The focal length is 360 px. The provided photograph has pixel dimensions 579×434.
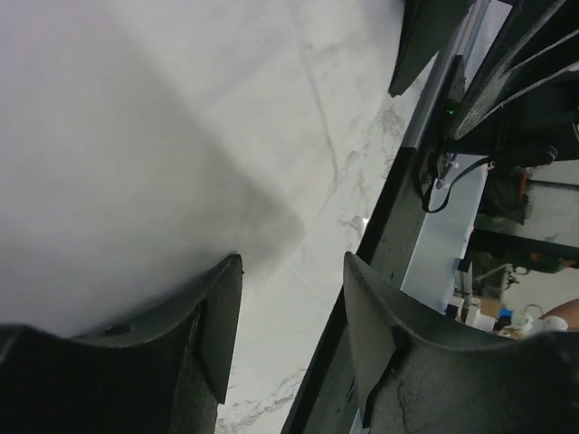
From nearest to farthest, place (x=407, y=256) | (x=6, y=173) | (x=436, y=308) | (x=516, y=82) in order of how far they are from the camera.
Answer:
(x=6, y=173), (x=516, y=82), (x=407, y=256), (x=436, y=308)

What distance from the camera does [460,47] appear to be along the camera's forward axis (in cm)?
47.0

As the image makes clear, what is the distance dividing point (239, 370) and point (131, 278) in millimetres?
98

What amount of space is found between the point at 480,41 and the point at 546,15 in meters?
0.50

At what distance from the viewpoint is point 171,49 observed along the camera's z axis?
0.422ft

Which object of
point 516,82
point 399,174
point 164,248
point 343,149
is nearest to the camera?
point 164,248

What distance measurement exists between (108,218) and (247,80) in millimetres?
87

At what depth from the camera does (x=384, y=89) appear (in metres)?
0.29

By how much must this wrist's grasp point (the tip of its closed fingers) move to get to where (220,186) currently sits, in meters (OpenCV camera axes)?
(-0.032, -0.033, 0.013)

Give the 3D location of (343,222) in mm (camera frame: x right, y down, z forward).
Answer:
(38, 4, 277)

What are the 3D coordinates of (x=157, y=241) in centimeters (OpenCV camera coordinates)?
(-5.4, 0.9, 14.0)

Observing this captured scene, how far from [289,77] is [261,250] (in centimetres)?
9.5

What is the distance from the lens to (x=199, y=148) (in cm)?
14.8

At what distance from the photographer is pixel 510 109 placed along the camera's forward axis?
38.3 centimetres

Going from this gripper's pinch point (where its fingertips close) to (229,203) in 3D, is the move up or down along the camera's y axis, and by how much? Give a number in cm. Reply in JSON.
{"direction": "up", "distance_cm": 2.5}

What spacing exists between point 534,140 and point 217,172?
13.73 inches

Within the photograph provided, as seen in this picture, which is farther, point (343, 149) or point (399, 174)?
point (399, 174)

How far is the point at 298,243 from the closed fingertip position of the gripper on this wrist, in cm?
7.9

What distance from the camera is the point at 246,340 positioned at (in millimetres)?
201

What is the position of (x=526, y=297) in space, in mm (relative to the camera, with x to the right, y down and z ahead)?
(2659, 907, 4028)

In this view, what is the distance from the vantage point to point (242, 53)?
0.516 feet

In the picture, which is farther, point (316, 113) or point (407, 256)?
point (407, 256)

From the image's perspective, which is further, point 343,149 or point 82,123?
point 343,149

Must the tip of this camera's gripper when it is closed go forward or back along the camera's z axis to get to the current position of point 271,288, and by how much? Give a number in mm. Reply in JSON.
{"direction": "forward", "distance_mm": 63}

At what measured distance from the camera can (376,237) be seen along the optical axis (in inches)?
13.86

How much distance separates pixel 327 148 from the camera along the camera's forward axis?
0.770 feet
